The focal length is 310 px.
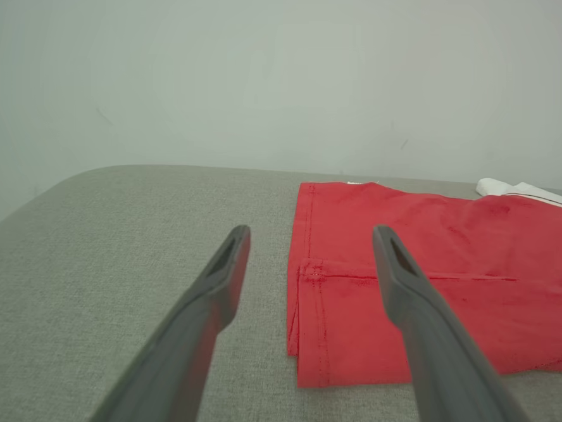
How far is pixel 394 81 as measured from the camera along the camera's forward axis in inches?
20.34

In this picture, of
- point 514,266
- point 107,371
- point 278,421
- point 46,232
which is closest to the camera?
point 278,421

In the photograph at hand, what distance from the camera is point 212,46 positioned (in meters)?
0.514

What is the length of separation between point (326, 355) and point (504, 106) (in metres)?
0.576

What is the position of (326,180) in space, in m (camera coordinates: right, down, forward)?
(0.061, -0.042, 0.419)

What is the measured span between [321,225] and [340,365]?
0.140m

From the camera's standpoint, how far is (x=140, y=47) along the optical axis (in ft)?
1.721

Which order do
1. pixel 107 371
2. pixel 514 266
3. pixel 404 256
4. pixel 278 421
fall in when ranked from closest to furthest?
1. pixel 404 256
2. pixel 278 421
3. pixel 107 371
4. pixel 514 266

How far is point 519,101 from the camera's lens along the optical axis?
512 mm

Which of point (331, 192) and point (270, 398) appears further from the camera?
point (331, 192)

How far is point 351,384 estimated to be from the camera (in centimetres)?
17.9

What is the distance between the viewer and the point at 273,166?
0.615 metres

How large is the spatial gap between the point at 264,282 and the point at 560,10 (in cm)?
63.2

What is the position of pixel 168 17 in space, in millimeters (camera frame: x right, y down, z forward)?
(-184, -314, 498)

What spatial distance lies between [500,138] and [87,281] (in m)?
0.674

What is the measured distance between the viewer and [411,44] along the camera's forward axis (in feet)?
1.591

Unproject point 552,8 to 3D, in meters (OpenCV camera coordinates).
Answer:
(0.437, -0.328, 0.436)

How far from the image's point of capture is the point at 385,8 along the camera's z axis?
0.463 metres

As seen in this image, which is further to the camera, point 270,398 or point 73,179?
point 73,179

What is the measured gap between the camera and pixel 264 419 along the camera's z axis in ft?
0.555

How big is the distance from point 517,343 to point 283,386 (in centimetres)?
15.4

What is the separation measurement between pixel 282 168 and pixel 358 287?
0.415m

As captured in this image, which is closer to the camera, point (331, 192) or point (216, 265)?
point (216, 265)
